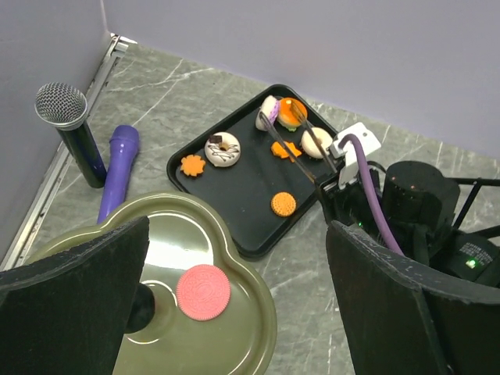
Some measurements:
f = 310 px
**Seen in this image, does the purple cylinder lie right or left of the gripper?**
left

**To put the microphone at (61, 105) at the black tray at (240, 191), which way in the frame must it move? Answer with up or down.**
down

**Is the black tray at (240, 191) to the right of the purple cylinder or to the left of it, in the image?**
right

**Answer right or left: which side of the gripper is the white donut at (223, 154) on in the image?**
left

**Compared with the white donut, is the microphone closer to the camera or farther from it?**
closer

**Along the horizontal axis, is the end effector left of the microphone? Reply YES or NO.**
NO

